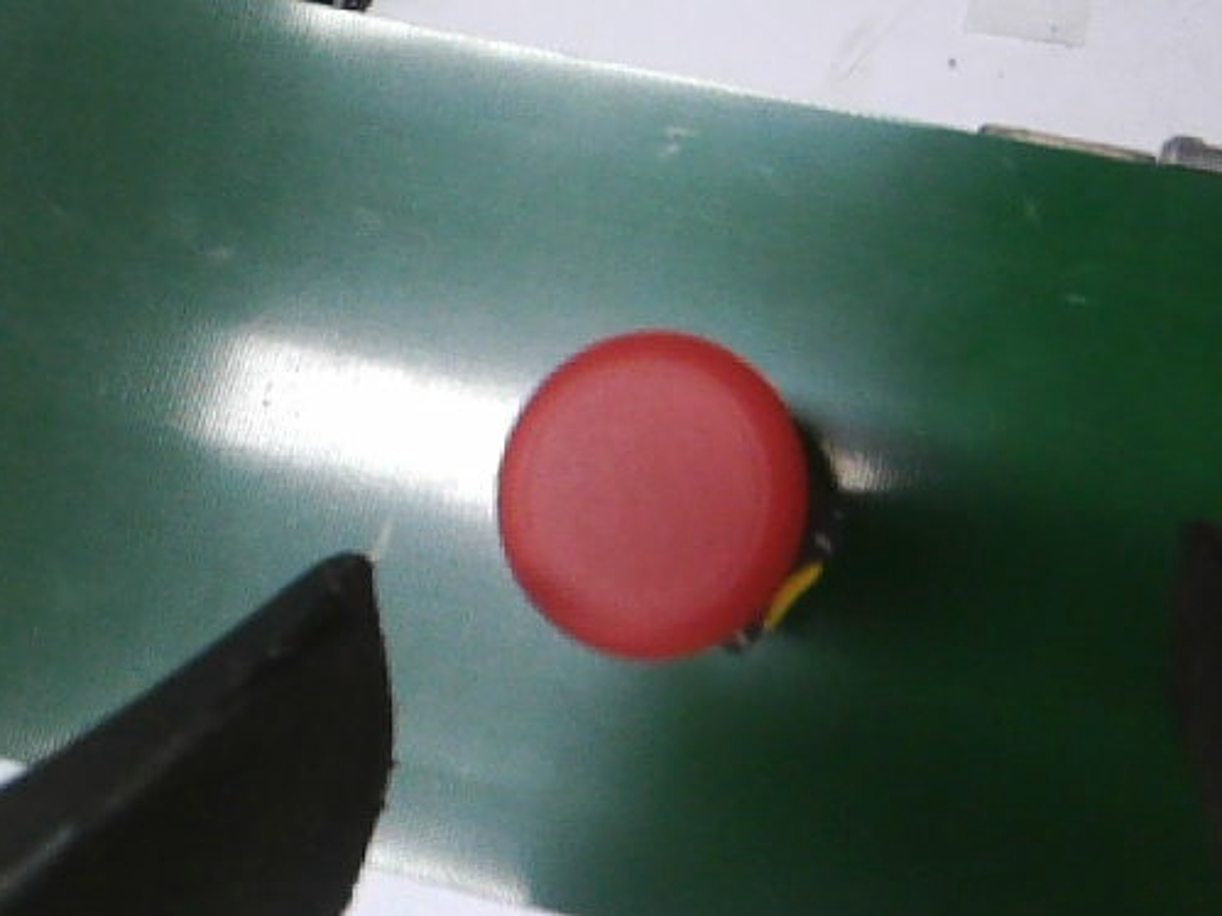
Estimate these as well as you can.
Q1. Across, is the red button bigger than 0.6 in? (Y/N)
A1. Y

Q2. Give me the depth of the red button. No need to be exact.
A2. 5 in

